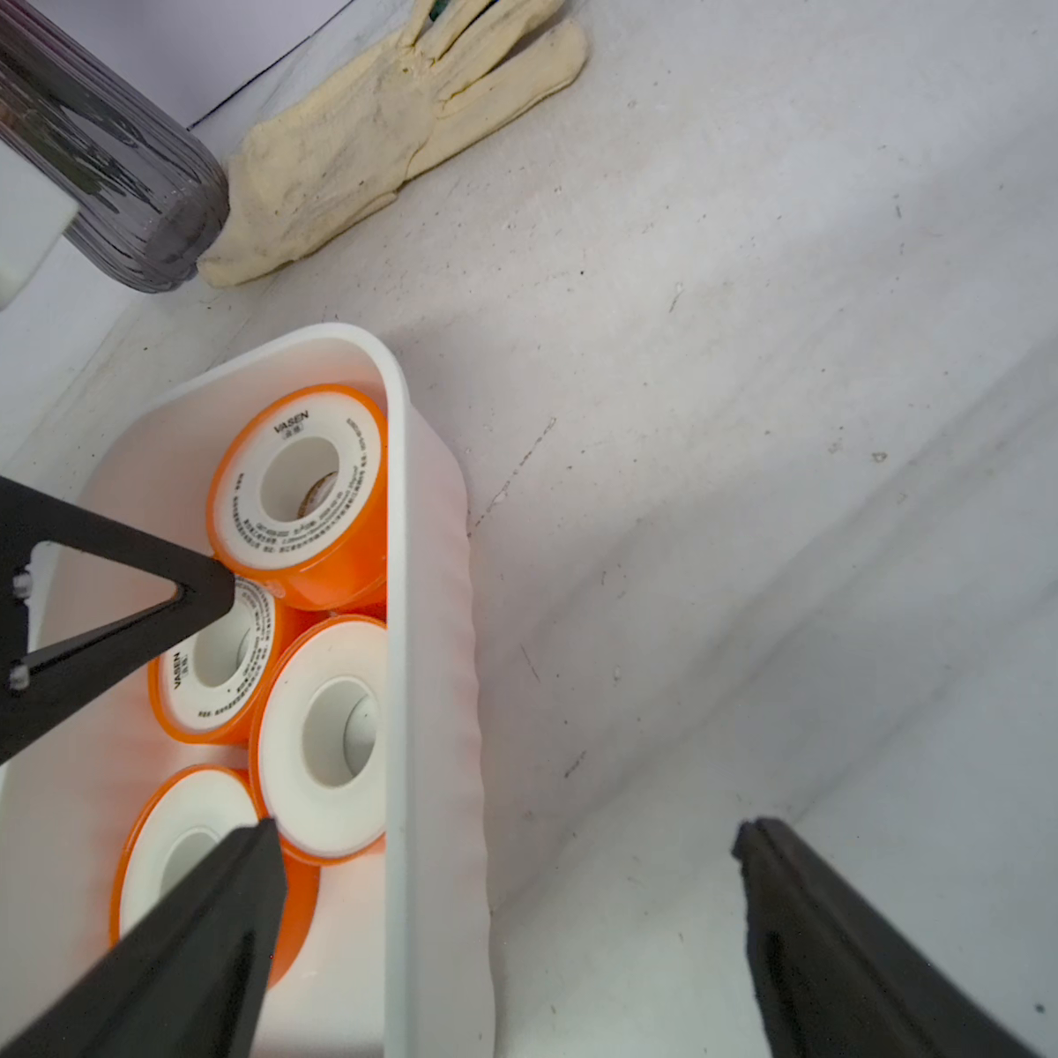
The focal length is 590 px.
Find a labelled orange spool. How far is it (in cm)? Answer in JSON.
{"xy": [294, 512], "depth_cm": 20.8}
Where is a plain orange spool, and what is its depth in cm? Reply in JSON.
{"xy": [312, 883], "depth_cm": 20.3}
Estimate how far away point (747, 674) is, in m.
0.172
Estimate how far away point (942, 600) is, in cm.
15.7
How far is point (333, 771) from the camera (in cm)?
20.0
